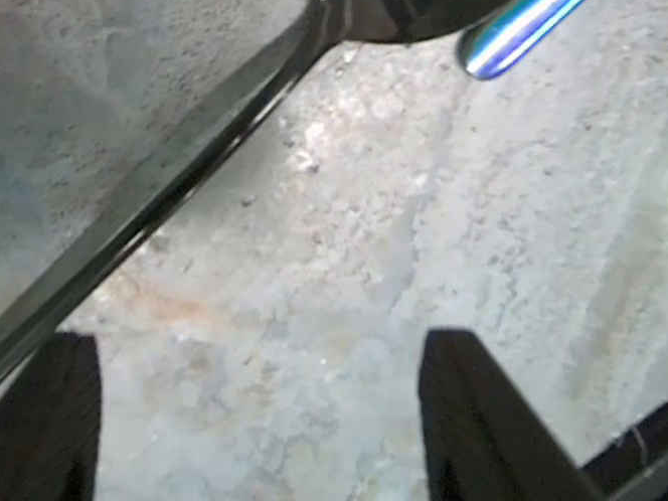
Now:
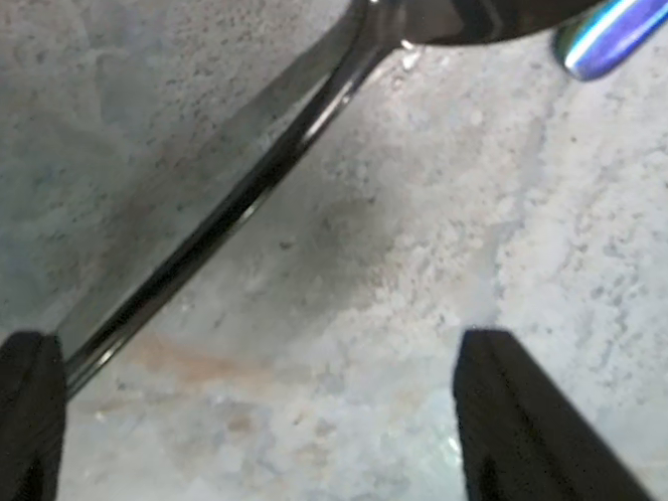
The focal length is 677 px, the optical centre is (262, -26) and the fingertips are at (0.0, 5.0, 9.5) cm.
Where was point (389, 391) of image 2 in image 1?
[324, 339]
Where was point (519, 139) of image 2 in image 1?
[432, 126]
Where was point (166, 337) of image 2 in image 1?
[143, 278]
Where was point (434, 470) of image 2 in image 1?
[358, 415]
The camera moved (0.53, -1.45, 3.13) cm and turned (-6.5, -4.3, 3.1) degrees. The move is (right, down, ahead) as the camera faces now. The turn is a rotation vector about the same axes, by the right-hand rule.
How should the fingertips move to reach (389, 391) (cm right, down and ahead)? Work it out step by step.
Same point in image 1: (324, 339)
Lens distortion: small
Without the rotation = (324, 339) rotated by (6.5, 4.3, -3.1) degrees = (388, 243)
Shift in y = 243 - 391 = -148 px
Pixels from centre = 243 - (-26) = 269 px
Depth = (focal length * move down - pixels from centre * move ahead) / shift = (677 * (-1.45) - 269 * 3.13) / (-148) = (-981.65 - 841.97) / (-148) = -1823.62 / (-148) = 12.3 cm
Right of the camera ~ 2.3 cm
Down from the camera ~ 7.1 cm
From the fingertips = (right, down, depth) - fingertips = (2.3, 7.1, 12.3) - (0.0, 5.0, 9.5) = (2.3, 2.1, 2.8) cm
Between the fingers? no
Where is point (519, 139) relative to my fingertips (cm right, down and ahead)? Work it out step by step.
Same point in image 1: (432, 126)
Lens distortion: small
Without the rotation = (432, 126) rotated by (6.5, 4.3, -3.1) degrees = (490, 39)
Shift in y = 39 - 139 = -100 px
Pixels from centre = 39 - (-26) = 65 px
Depth = (focal length * move down - pixels from centre * move ahead) / shift = (677 * (-1.45) - 65 * 3.13) / (-100) = (-981.65 - 203.45) / (-100) = -1185.1 / (-100) = 11.9 cm
Right of the camera ~ 4.5 cm
Down from the camera ~ 2.7 cm
From the fingertips = (right, down, depth) - fingertips = (4.5, 2.7, 11.9) - (0.0, 5.0, 9.5) = (4.5, -2.3, 2.4) cm
Between the fingers? no
